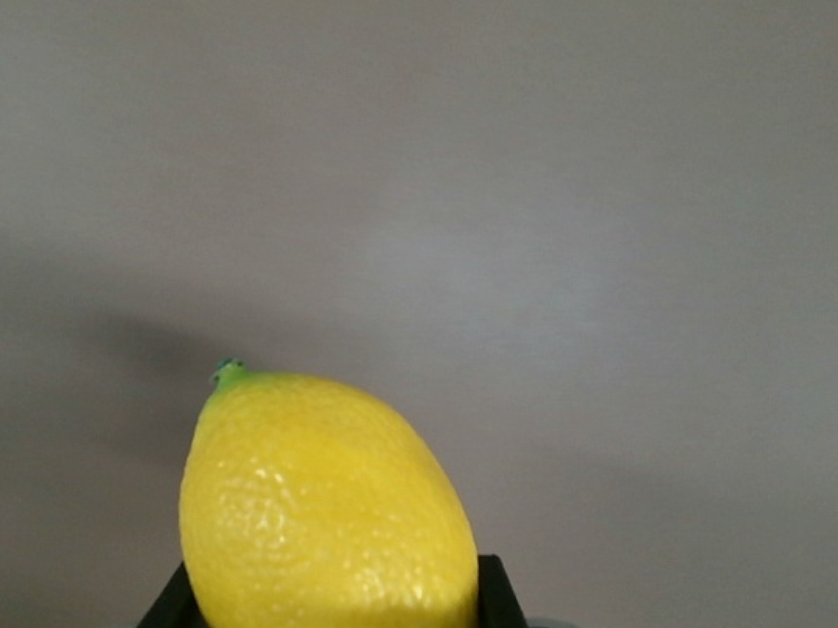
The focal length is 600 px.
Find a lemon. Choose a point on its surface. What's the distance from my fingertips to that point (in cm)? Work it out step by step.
Where the fingertips would meet: pixel (343, 577), depth ≈ 16.4 cm
Lemon: pixel (328, 549), depth ≈ 12.1 cm
Forward = object depth − fingertip depth = 12.1 − 16.4 = -4.3 cm
Right of the fingertips ≈ 0.0 cm
Down from the fingertips ≈ -2.1 cm
Distance = √(forward² + right² + down²) = √((-4.3)² + 0.0² + (-2.1)²) = 4.8 cm
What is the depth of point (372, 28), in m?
0.343
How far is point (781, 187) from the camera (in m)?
0.363
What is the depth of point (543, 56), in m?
0.349
